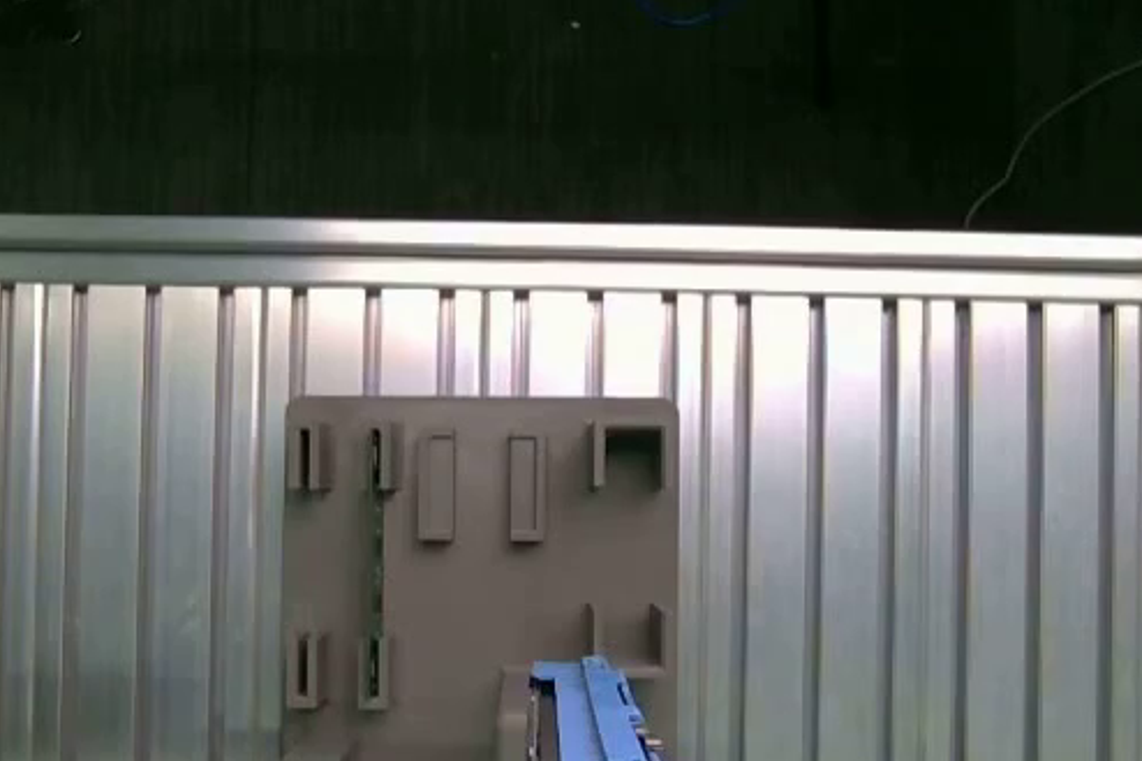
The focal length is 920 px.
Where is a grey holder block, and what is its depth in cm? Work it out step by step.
Location: (472, 593)
Edge pixels: (283, 606), (676, 609)
Apparent size = √((676 - 283)² + (609 - 606)²) = 393 px
Physical size ≈ 20.6 cm
Distance from the camera = focal length · physical size / apparent size = 920 · 20.6 / 393 = 48.2 cm
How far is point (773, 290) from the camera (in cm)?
49.2
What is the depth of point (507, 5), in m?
1.323
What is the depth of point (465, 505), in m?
0.474
